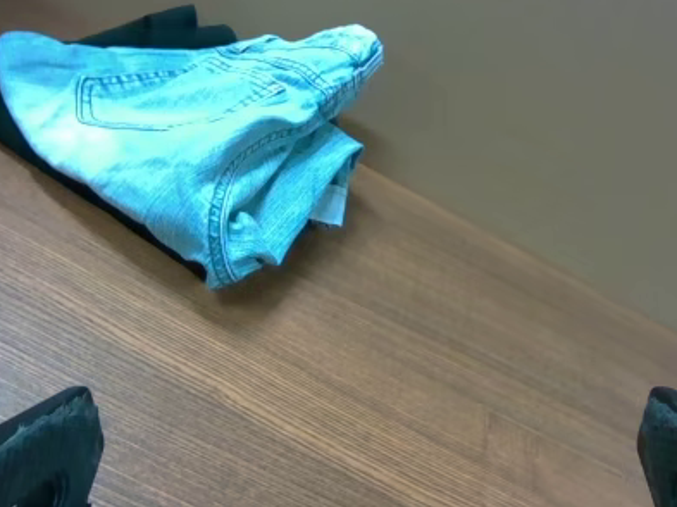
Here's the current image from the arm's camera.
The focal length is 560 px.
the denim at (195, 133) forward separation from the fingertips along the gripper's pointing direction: 0.282 metres.
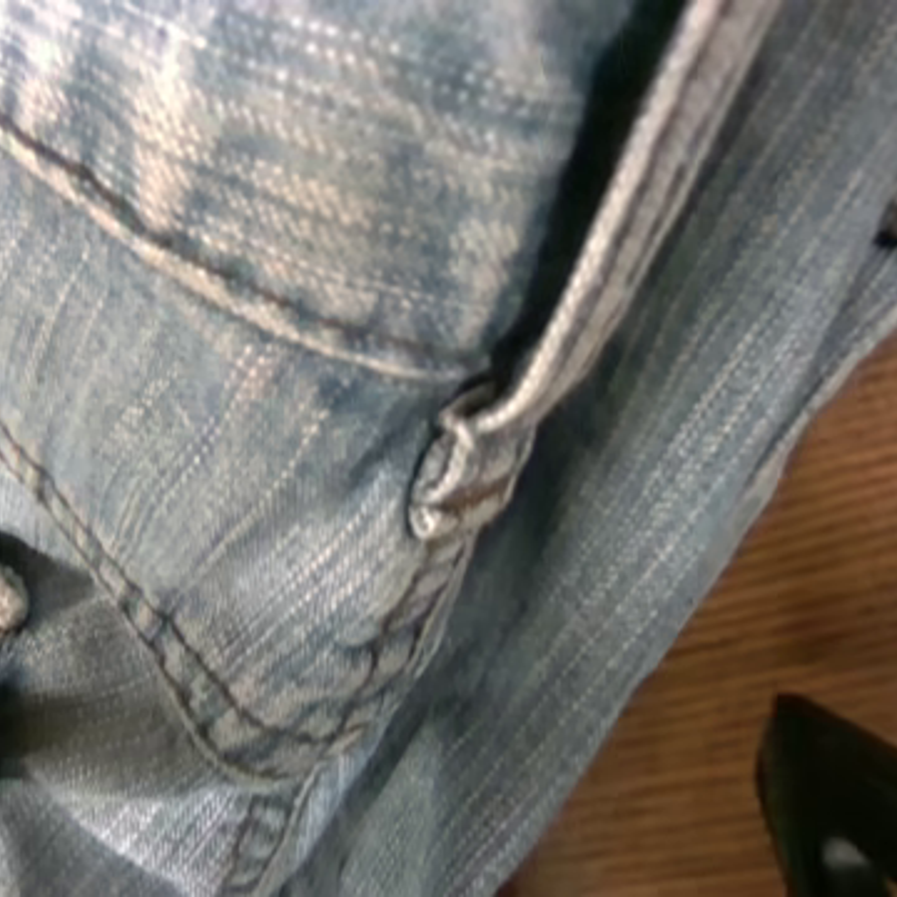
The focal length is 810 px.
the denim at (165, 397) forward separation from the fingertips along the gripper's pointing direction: 0.005 metres.
